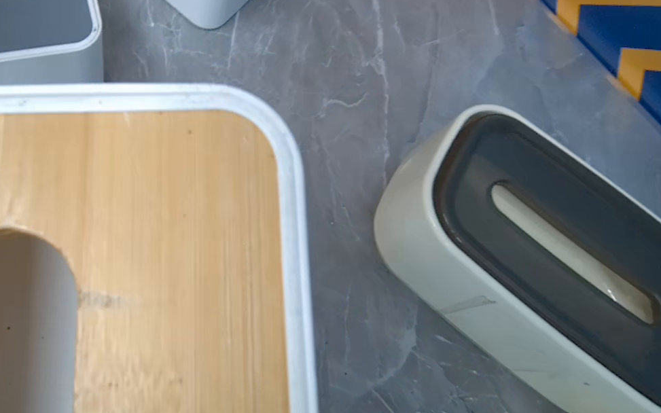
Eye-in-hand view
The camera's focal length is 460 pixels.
Need the farther of the point at (265, 206) and the point at (285, 87) from the camera.
Answer: the point at (285, 87)
How far into the scene is the point at (325, 394), counting from the camera?
Answer: 31.0 cm
Depth to the point at (242, 185), please.
Answer: 10.1 cm
Depth check: which is nearer the camera, the point at (295, 312) or the point at (481, 352)?
Answer: the point at (295, 312)
